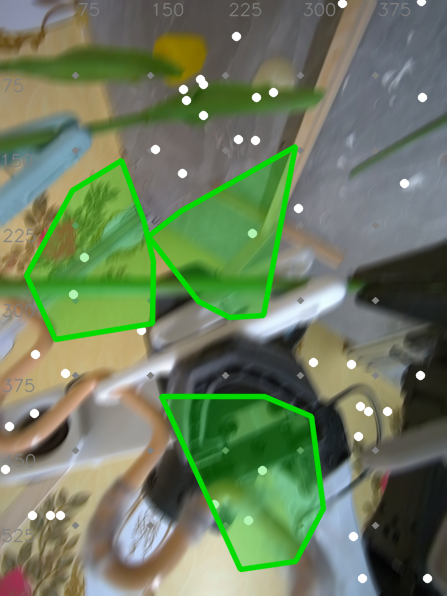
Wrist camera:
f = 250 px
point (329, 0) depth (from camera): 8.9 inches.
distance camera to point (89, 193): 24.5 inches.
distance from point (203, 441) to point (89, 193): 26.8 inches.
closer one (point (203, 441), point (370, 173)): Point (203, 441).
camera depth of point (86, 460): 5.6 inches.
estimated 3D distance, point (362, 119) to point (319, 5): 4.3 inches.
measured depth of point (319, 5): 9.1 inches.
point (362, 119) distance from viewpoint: 11.1 inches.
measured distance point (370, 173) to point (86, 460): 15.6 inches.
